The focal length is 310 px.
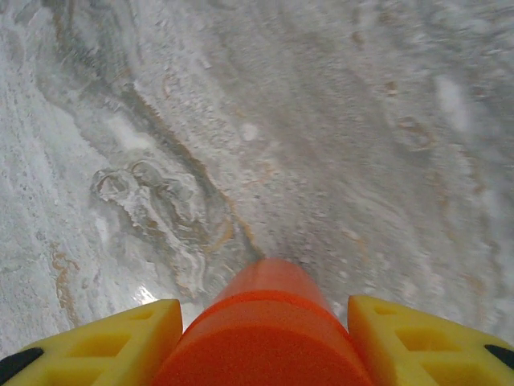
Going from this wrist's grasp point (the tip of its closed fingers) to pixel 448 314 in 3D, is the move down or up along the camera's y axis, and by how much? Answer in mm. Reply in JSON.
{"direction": "down", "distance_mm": 29}

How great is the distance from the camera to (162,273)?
0.197m

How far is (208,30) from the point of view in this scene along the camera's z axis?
19.9cm

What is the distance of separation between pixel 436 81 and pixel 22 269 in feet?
0.952

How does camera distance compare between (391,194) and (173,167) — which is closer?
(391,194)

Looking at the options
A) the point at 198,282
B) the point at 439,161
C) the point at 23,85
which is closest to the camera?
the point at 439,161

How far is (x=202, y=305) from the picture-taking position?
19.1 cm

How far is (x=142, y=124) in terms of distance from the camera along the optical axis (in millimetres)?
204

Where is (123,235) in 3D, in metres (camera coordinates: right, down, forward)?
(-0.088, 0.027, 0.203)

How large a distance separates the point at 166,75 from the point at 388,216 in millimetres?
163

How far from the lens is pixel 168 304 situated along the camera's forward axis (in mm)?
84

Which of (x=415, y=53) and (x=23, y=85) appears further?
(x=23, y=85)

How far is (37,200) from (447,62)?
0.896ft

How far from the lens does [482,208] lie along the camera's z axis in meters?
0.166

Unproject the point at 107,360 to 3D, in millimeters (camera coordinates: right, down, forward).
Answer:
(-29, 32, 60)

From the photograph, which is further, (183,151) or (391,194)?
(183,151)

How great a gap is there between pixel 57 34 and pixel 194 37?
10.3 centimetres

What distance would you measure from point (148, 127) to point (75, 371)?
0.168 m

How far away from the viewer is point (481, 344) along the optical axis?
62 mm

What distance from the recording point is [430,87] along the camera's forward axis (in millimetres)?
173

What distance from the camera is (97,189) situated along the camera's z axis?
0.683 feet

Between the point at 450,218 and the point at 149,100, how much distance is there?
0.194m

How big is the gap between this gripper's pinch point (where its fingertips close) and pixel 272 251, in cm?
9.2

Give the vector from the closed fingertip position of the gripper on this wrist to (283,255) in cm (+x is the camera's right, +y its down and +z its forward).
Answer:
(1.4, 0.1, 9.1)

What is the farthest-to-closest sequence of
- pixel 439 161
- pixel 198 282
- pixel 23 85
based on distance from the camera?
pixel 23 85 → pixel 198 282 → pixel 439 161

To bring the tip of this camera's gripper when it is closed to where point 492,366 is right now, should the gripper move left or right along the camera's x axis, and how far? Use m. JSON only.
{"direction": "right", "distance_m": 0.041}

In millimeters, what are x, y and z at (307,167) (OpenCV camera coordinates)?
(29, -15, 184)
